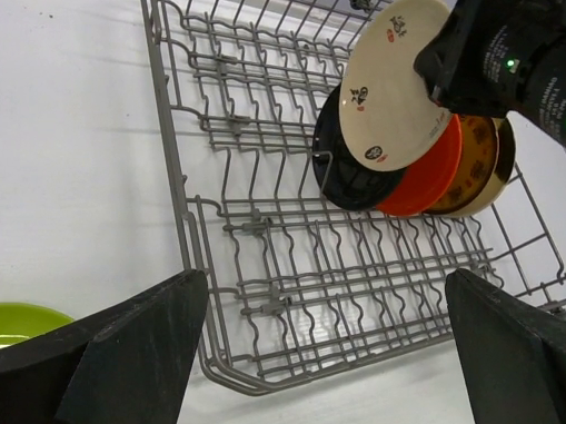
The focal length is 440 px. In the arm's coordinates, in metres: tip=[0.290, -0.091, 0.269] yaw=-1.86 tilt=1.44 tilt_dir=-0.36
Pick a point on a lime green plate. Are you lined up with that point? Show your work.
Lime green plate: pixel (12, 323)
Where the gripper would land, going straight down: (216, 367)
Error right in the picture ≈ -0.128 m
Error up in the picture ≈ 0.033 m
Picture right, in the arm's axes = (cos(yaw), sin(yaw)) = (cos(-1.86), sin(-1.86)) = (-0.285, -0.958)
Picture up, in the arm's axes = (-sin(yaw), cos(yaw)) = (0.958, -0.285)
Move = error right × picture right + error up × picture up = -0.128 × (-0.285, -0.958) + 0.033 × (0.958, -0.285) = (0.068, 0.113) m
Target = tip + move = (0.290, -0.091) + (0.068, 0.113) = (0.358, 0.022) m
Length of the move = √(0.068² + 0.113²) = 0.132 m
Lined up (within 0.02 m)? 0.132 ≥ 0.02, so no
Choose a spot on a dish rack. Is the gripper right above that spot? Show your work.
Dish rack: pixel (324, 289)
Where the gripper would land, going straight down: (216, 367)
Error right in the picture ≈ 0.115 m
Error up in the picture ≈ 0.107 m
Picture right, in the arm's axes = (cos(yaw), sin(yaw)) = (cos(-1.86), sin(-1.86)) = (-0.285, -0.958)
Picture up, in the arm's axes = (-sin(yaw), cos(yaw)) = (0.958, -0.285)
Move = error right × picture right + error up × picture up = 0.115 × (-0.285, -0.958) + 0.107 × (0.958, -0.285) = (0.070, -0.141) m
Target = tip + move = (0.290, -0.091) + (0.070, -0.141) = (0.360, -0.232) m
Length of the move = √(0.070² + (-0.141)²) = 0.157 m
Lined up (within 0.02 m)? 0.157 ≥ 0.02, so no
